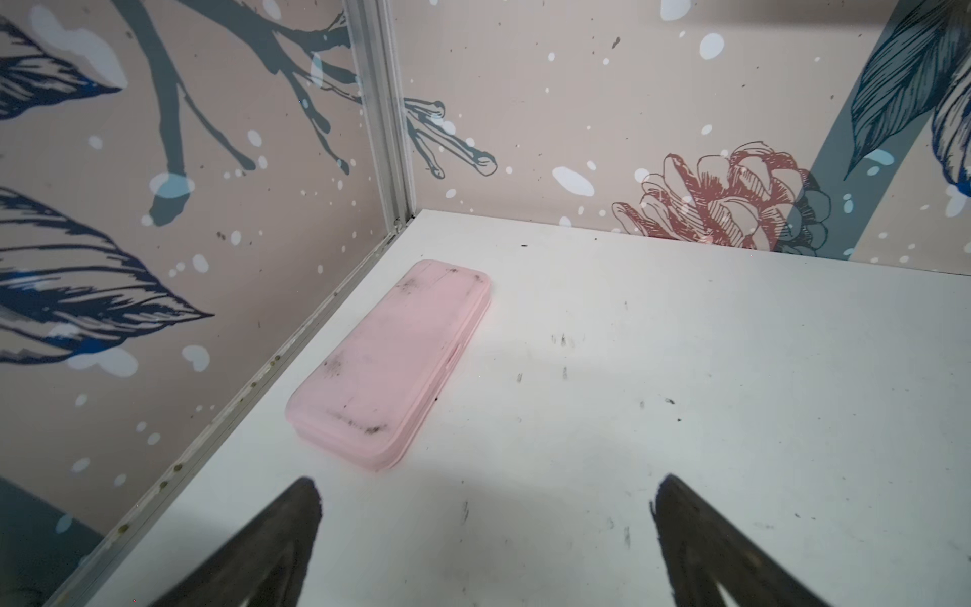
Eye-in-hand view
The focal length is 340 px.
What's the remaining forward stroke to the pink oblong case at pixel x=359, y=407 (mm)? About 119 mm.
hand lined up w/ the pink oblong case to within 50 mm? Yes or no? No.
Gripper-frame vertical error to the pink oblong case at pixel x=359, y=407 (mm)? 85 mm down.
